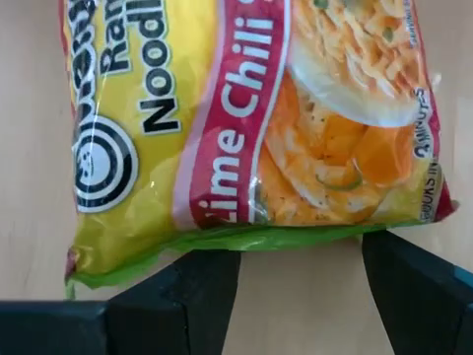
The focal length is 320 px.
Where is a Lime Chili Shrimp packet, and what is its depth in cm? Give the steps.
Location: (253, 102)
Opposite edges: (74, 143), (437, 132)
Apparent size = sqrt((437 - 74)^2 + (143 - 132)^2) = 363 px
Actual size ≈ 9.5 cm
Distance from the camera = focal length * actual size / apparent size = 320 * 9.5 / 363 = 8.4 cm
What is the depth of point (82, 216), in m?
0.078
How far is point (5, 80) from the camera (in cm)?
12.0
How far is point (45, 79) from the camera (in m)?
0.121
